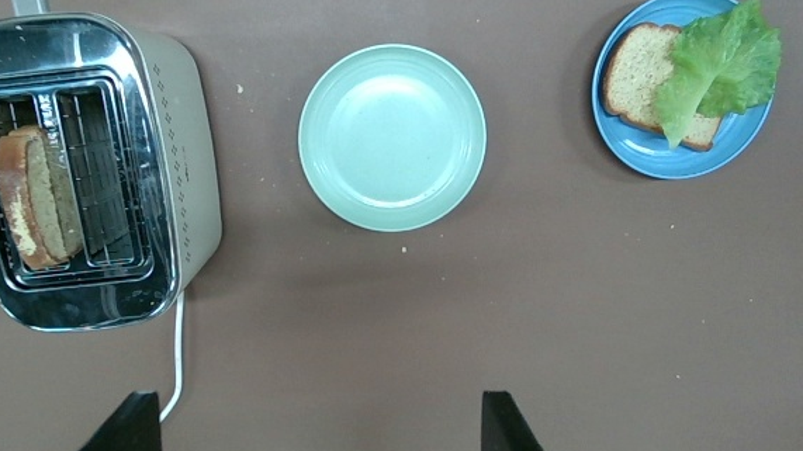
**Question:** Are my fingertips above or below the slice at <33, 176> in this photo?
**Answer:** In the photo, the fingertips are below the slice at <33, 176>.

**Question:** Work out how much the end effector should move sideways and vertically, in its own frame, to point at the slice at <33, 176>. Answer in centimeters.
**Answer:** You'd move 21.9 centimeters left and 5.8 centimeters up.

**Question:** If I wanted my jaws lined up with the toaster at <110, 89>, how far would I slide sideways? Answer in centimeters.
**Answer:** For the toaster at <110, 89>: 17.5 centimeters left.

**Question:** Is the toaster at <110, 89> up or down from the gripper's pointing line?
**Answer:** It's up in the gripper's frame.

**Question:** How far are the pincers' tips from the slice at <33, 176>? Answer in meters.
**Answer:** About 0.317 meters.

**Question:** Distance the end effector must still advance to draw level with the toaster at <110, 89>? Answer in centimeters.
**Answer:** The toaster at <110, 89> is 25.2 centimeters ahead.

